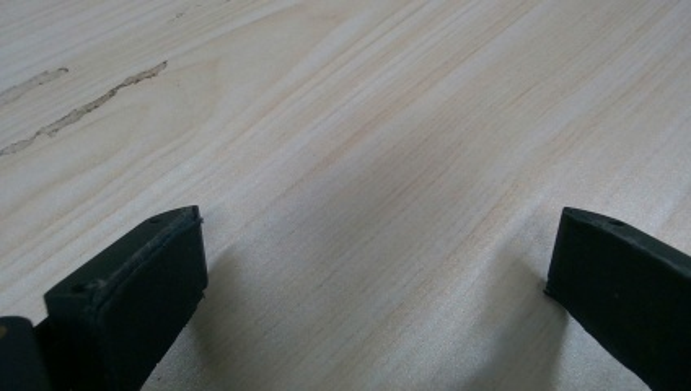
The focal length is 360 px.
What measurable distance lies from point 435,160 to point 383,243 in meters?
0.035

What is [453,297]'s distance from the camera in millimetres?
102

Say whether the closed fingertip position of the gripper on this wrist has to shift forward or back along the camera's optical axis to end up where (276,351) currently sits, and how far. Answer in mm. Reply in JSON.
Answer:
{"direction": "back", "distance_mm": 18}

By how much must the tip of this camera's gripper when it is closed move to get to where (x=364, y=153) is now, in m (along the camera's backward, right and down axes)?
(-0.009, -0.003, -0.022)

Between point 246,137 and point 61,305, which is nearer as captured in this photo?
point 61,305

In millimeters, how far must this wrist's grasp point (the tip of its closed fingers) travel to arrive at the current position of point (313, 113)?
46

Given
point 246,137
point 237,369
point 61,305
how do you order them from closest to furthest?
point 61,305 → point 237,369 → point 246,137

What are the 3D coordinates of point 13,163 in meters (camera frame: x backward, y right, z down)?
(-0.120, -0.114, -0.011)

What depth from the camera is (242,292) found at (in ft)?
0.335

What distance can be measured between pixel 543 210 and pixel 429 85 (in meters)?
0.061

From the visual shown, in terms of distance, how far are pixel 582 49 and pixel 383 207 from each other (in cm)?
11.0

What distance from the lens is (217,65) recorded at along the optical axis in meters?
0.140

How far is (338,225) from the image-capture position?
11.1 cm

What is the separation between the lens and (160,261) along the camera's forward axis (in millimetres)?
68

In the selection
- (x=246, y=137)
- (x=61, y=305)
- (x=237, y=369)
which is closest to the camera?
(x=61, y=305)

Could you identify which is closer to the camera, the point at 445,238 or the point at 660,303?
the point at 660,303

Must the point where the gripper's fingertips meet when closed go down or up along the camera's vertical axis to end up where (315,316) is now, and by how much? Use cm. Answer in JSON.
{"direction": "down", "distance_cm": 2.7}

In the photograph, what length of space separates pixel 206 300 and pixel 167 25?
119 mm

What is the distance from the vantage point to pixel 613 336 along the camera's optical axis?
7.1 cm

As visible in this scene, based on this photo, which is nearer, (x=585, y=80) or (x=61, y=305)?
(x=61, y=305)

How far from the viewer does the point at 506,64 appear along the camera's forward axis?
140 mm

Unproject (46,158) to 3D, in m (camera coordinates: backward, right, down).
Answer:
(-0.121, -0.103, -0.013)

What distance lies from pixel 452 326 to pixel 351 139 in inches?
2.68

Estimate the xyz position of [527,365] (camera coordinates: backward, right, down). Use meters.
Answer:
(-0.094, 0.049, 0.045)

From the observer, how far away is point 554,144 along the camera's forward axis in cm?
12.4

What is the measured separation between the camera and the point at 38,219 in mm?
112

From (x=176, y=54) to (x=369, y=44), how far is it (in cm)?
7.8
